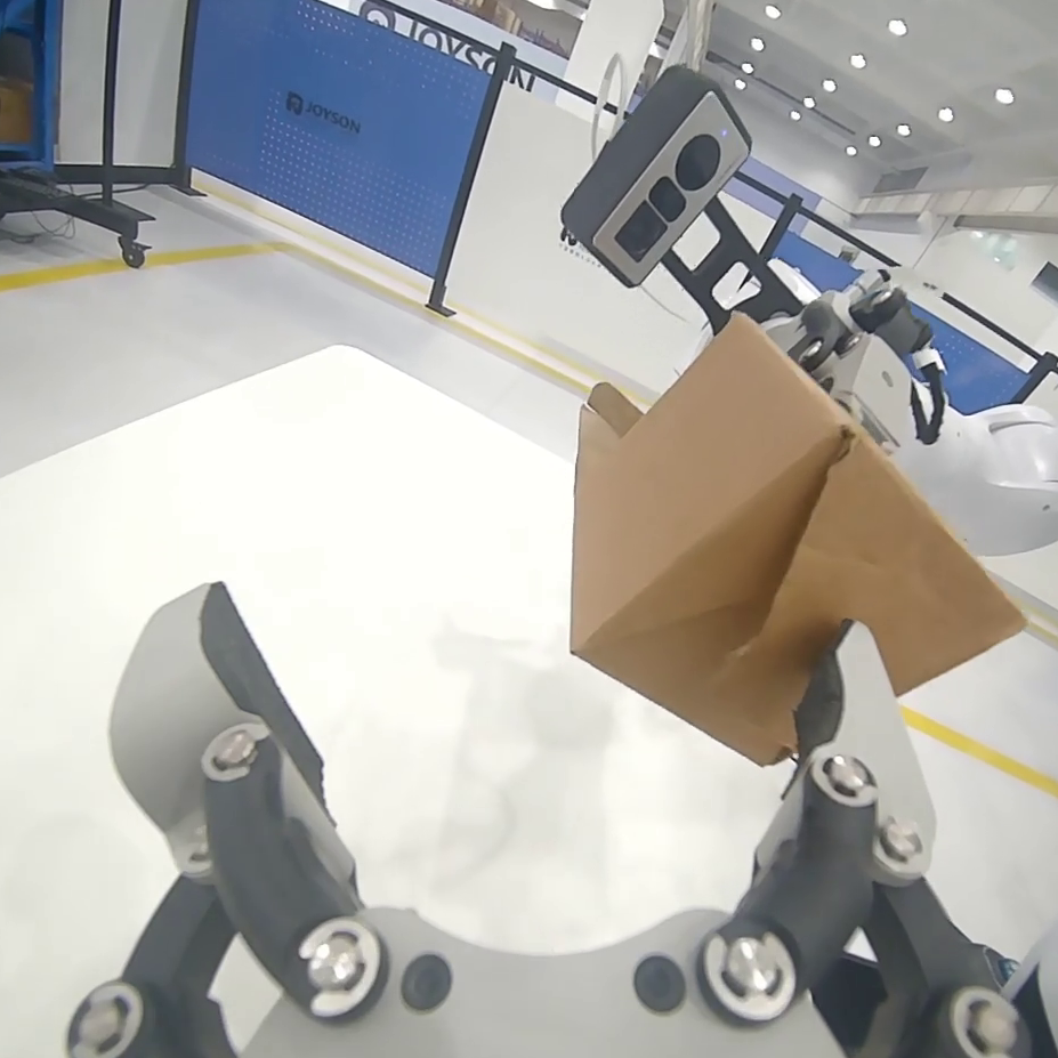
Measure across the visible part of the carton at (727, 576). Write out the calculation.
Real size ≈ 8.0 cm
Opposite edges: (611, 676), (880, 447)
Size in the image = √((880 - 611)² + (676 - 447)²) = 353 px
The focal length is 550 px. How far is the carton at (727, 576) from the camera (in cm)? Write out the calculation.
Depth = focal length × real size / size in the image = 550 × 8.0 / 353 = 12.5 cm
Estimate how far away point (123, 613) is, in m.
0.306
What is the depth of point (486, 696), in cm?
38.1
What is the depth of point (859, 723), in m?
0.093
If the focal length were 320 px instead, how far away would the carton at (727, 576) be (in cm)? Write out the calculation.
Depth = focal length × real size / size in the image = 320 × 8.0 / 353 = 7.3 cm
